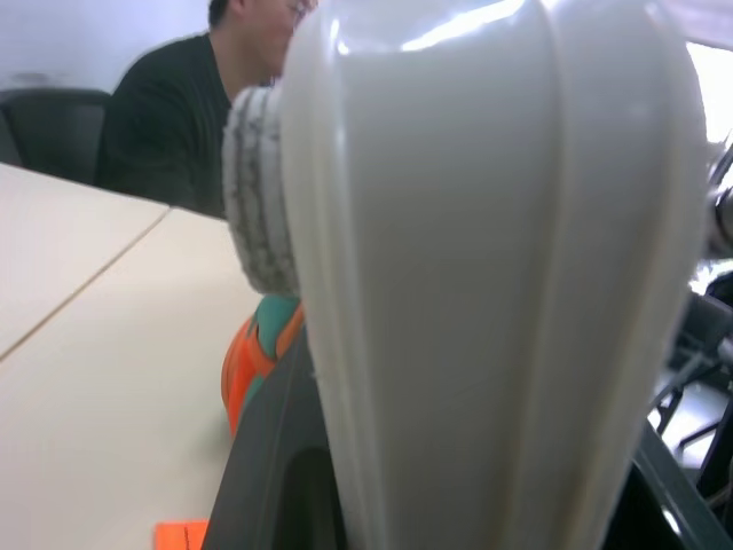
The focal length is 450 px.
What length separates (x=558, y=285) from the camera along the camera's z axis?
57 millimetres

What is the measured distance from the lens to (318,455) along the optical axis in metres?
0.061

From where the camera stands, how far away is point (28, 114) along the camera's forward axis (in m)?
0.795

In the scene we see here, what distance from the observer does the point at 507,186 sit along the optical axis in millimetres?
53

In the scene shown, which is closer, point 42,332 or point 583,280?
point 583,280

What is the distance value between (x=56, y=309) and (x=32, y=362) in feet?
0.208

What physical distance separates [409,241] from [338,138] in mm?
15

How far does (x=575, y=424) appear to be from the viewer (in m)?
0.062

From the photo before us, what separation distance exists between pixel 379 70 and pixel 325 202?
0.017m

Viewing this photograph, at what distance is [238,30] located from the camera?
754 mm

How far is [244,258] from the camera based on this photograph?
0.066m

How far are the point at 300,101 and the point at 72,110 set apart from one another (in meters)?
0.998

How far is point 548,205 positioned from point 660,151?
0.015 m

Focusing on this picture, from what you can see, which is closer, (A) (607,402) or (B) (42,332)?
(A) (607,402)

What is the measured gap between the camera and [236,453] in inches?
2.41

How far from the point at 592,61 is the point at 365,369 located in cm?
4.7

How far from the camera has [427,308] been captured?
5.7 cm

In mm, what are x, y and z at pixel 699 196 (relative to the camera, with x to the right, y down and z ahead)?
(40, -10, 54)

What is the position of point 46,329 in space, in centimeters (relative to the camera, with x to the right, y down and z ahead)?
(-24.3, 4.0, 33.9)

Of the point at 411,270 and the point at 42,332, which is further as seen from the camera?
the point at 42,332

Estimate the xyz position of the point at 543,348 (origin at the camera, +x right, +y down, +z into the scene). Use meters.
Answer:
(0.023, 0.009, 0.059)
